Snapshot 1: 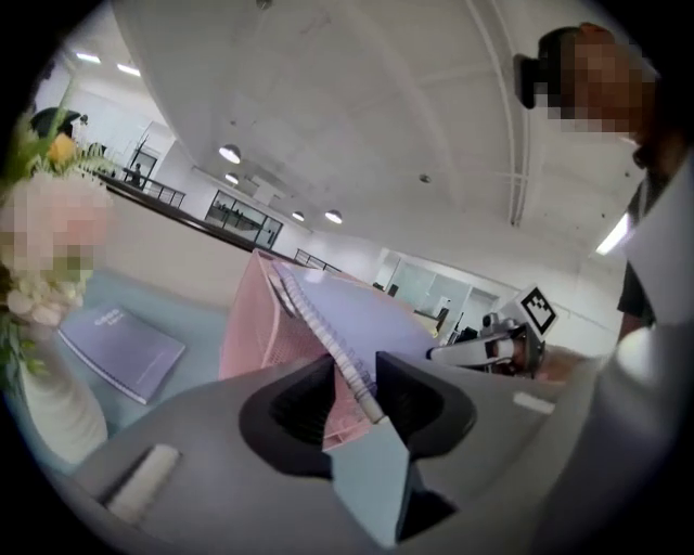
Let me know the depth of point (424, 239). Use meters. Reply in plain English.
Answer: From where the picture was taken, point (424, 239) is about 3.6 m away.
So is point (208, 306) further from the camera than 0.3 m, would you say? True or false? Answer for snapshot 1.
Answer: True.
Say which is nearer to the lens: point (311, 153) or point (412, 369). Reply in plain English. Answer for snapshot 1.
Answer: When point (311, 153) and point (412, 369) are compared by distance to the camera, the closer is point (412, 369).
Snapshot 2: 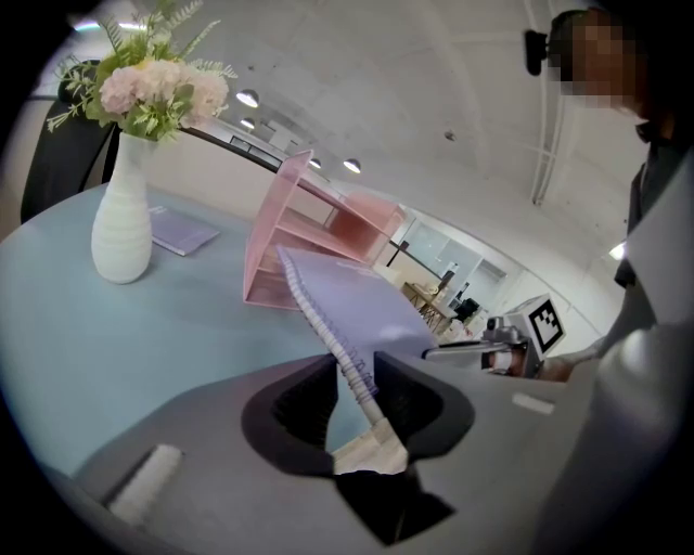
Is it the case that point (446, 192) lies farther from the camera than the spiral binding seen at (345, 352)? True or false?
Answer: True.
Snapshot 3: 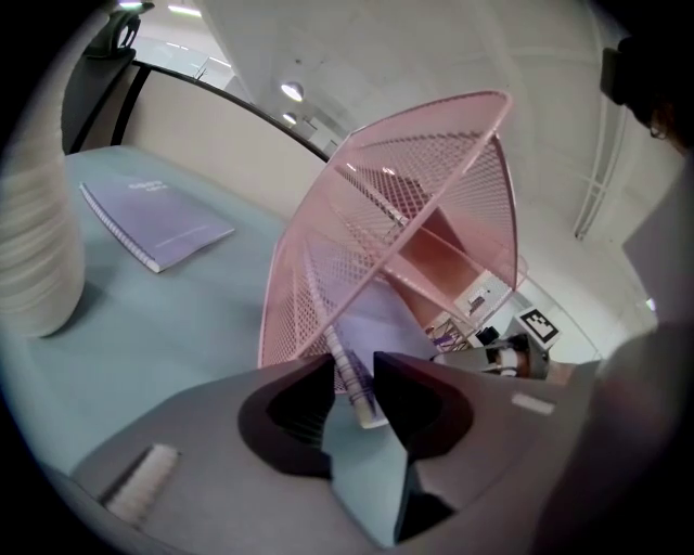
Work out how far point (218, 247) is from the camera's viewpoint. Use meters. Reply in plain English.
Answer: From the lens, point (218, 247) is about 0.2 m away.
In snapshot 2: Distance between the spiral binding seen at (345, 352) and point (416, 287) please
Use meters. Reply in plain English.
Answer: The straight-line distance between the spiral binding seen at (345, 352) and point (416, 287) is 2.0 m.
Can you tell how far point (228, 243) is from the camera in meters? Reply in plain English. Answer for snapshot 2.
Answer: The camera is separated from point (228, 243) by 0.4 m.
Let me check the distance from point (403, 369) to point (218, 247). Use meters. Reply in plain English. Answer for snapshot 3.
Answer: The direct distance between point (403, 369) and point (218, 247) works out to 0.3 m.
